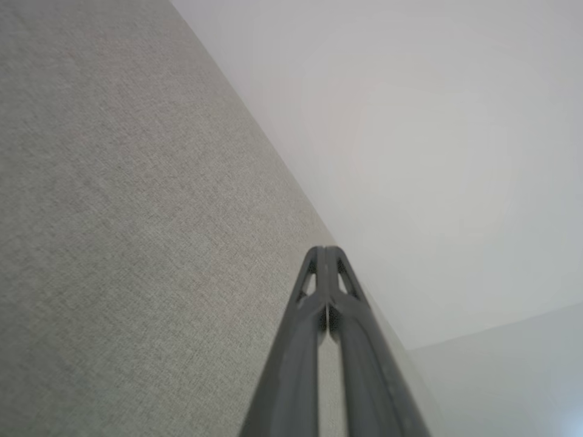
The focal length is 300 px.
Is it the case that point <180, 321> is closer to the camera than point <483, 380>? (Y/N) Y.
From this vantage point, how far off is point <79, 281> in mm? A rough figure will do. 156mm.
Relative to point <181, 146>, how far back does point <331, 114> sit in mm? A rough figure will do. 306mm.
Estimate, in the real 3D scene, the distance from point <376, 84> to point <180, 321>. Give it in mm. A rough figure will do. 506mm.
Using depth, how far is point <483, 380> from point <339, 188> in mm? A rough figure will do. 703mm.
